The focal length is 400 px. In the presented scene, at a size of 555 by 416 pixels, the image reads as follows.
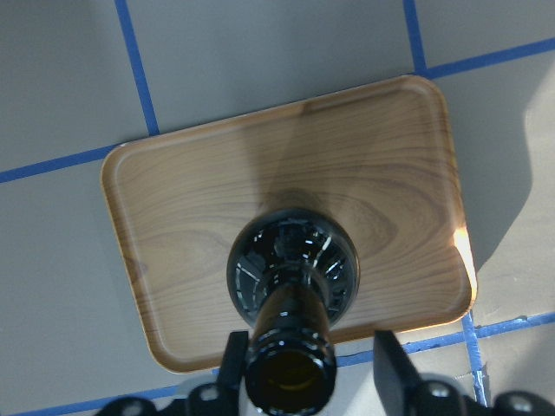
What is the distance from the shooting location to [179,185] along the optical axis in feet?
1.207

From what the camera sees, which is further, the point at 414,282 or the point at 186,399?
the point at 414,282

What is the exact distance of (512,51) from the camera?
34.2 cm

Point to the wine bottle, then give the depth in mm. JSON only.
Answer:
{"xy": [291, 269], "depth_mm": 182}

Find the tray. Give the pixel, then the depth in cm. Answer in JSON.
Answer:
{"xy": [200, 200], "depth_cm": 36.9}

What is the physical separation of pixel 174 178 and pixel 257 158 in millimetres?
78

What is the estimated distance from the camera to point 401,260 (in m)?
0.364

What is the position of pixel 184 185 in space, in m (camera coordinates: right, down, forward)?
(-0.089, -0.020, 0.368)

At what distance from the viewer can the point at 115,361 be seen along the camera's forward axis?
0.398 metres

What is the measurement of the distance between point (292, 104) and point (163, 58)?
123mm

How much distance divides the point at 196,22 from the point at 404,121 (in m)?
0.202

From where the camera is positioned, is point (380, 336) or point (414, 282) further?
point (414, 282)

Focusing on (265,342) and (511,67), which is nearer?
(265,342)

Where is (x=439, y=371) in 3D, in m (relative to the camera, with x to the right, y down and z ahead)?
(0.151, 0.157, 0.383)

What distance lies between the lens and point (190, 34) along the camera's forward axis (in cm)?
35.3

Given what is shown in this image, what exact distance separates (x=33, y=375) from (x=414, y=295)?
38.7 cm

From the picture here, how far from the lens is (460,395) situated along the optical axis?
11.1 centimetres

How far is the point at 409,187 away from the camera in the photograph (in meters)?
0.356

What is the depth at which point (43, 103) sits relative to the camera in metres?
0.368
